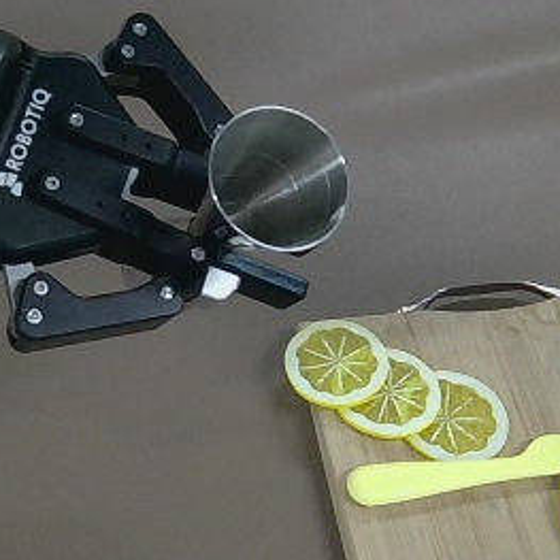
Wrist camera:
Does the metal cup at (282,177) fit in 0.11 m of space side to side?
Yes
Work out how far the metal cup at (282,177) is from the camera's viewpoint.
14.8 in
